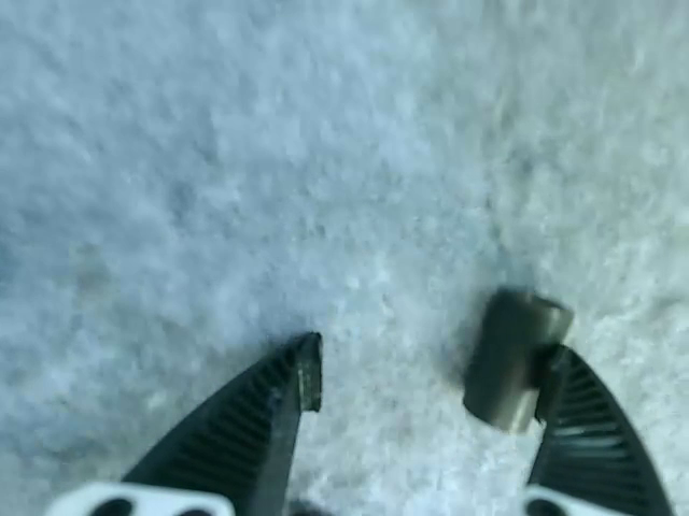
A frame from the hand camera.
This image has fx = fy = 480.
<question>the camera and pixel (280, 264) less than 7 inches apart? Write 1 for yes and 0 for no.</question>
<answer>1</answer>
<question>If you stretched a string from pixel (280, 264) straight to the dark sleeve at (515, 360), how long would it be?</question>
<answer>roughly 2.5 inches</answer>
<question>For this image, determine the depth of the dark sleeve at (515, 360).</question>
<answer>roughly 4.8 inches</answer>
<question>In the actual world, pixel (197, 175) is how far from pixel (283, 18)?</question>
<answer>roughly 1.5 inches</answer>
